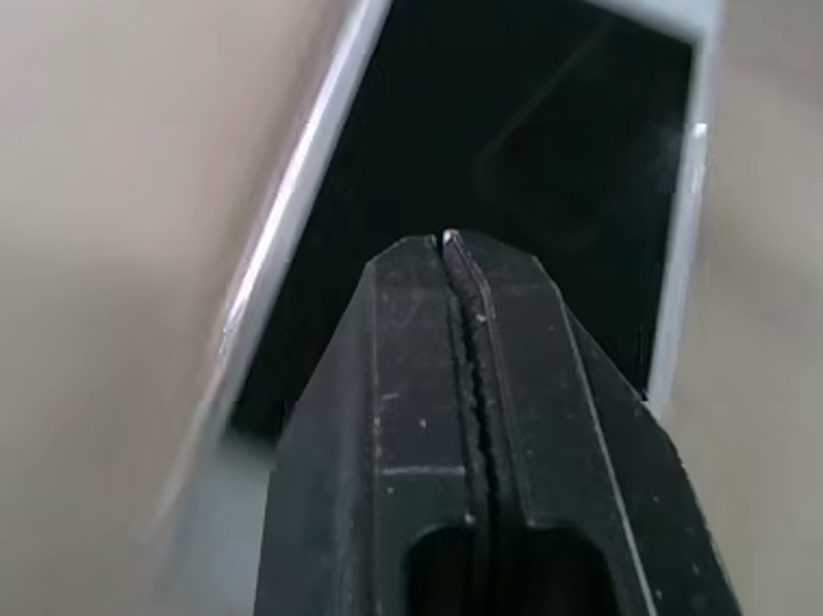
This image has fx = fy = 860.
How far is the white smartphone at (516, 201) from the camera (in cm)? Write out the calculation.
Actual size ≈ 6.0 cm
Edge pixels: (293, 143), (694, 248)
Apparent size = √((694 − 293)² + (248 − 143)²) = 415 px
Depth = focal length × actual size / apparent size = 860 × 6.0 / 415 = 12.4 cm
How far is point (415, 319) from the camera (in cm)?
7.2
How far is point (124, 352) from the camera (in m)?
0.096
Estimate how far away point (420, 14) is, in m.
0.130
